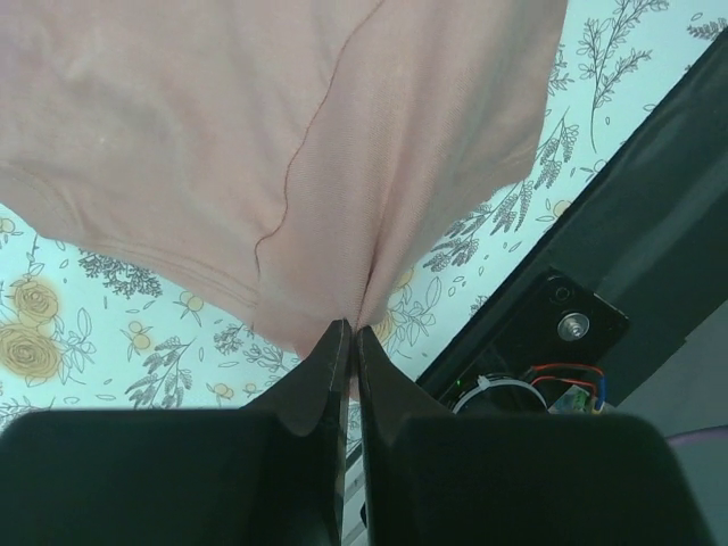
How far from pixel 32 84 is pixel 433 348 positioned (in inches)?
10.48

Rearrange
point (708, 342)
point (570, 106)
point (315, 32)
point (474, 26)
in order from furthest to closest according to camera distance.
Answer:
point (708, 342)
point (570, 106)
point (315, 32)
point (474, 26)

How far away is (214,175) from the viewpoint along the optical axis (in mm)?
237

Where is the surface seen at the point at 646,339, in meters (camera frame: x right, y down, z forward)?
(0.192, 0.041, 0.290)

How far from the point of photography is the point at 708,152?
9.51 inches

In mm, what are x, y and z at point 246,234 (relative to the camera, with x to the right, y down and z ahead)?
(-59, -23, 243)

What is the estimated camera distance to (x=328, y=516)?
0.069 metres

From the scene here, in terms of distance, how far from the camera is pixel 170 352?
290 millimetres

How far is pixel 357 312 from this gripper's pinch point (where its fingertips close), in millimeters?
23

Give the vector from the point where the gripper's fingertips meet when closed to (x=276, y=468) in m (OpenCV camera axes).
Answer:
(-0.005, -0.002, -0.112)

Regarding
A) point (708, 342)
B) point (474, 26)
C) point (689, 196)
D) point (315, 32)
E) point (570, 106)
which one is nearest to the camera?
point (474, 26)

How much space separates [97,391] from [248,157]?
19.8cm

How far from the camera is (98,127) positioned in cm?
22.9

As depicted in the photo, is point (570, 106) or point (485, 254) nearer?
point (570, 106)

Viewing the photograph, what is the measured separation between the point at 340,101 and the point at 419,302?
0.128m

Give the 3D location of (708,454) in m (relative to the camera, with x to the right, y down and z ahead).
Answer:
(0.268, 0.134, 0.334)

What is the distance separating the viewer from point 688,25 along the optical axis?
0.711 ft

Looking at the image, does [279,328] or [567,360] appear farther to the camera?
[567,360]

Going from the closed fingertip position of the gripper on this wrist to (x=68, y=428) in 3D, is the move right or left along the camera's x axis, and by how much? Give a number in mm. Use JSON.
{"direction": "left", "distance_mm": 20}

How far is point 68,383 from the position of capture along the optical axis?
0.985 feet

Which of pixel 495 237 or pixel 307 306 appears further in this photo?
pixel 495 237

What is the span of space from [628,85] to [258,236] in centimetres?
20.8

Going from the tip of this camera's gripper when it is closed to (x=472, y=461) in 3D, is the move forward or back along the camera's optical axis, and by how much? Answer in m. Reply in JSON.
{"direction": "back", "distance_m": 0.118}

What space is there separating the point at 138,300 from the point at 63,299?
47 millimetres

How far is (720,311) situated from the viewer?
11.12 inches

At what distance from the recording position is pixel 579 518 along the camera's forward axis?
2.9 cm

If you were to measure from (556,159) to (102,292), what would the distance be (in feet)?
0.908
